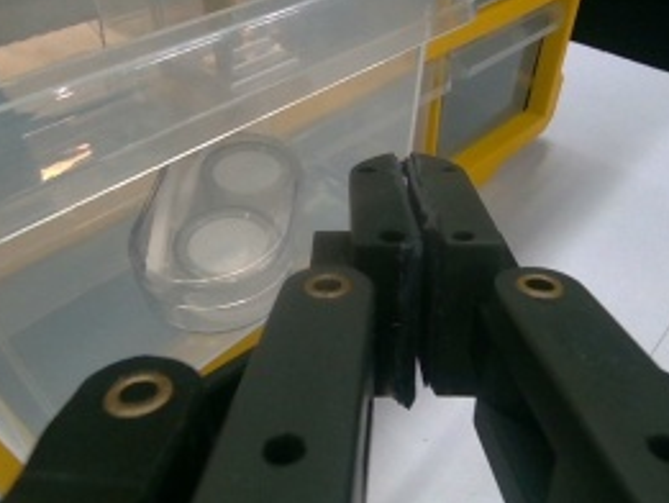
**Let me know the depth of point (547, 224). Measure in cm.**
~34.4 cm.

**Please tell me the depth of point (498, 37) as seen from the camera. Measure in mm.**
~307 mm.

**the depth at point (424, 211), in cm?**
~10.1 cm.

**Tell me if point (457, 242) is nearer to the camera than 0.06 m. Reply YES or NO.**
NO.

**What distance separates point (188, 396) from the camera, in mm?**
~65 mm.

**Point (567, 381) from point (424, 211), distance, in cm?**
~4.6 cm.

